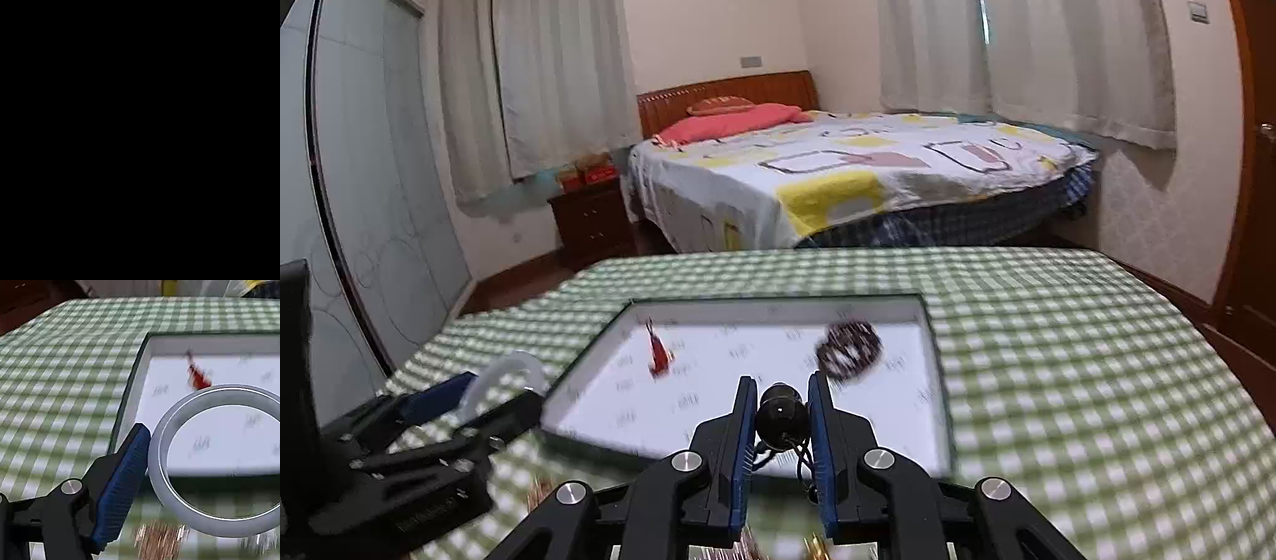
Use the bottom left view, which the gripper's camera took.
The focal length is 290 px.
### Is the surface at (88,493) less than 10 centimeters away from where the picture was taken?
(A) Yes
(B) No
A

